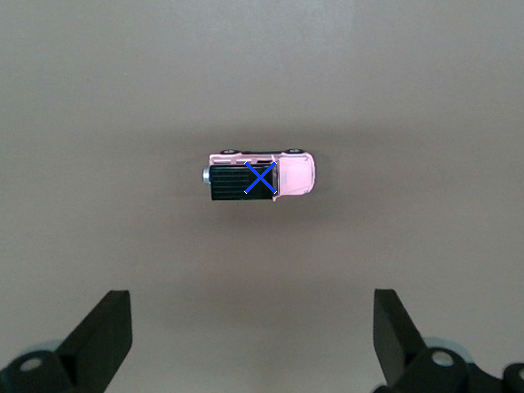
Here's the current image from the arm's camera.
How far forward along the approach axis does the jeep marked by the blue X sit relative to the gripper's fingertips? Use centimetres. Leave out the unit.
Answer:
30
